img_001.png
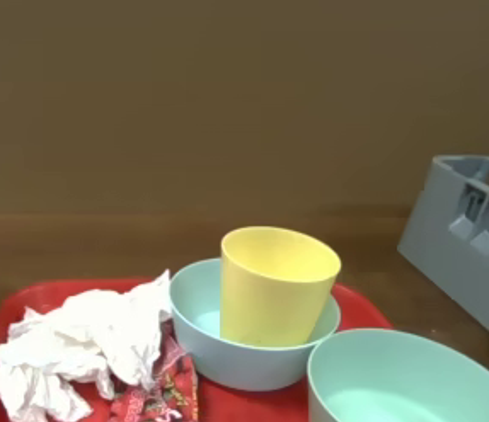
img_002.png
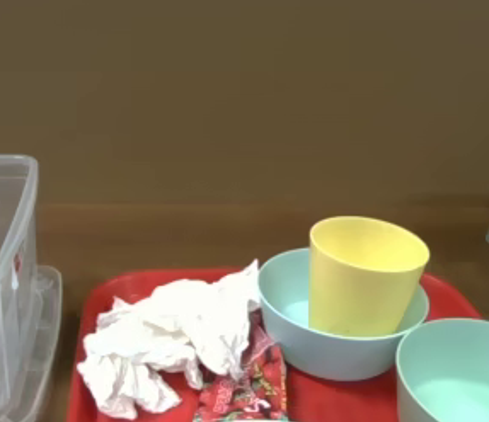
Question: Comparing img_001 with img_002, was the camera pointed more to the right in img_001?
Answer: Yes

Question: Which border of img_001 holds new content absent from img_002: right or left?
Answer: Right

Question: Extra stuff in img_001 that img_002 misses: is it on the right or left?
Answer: Right

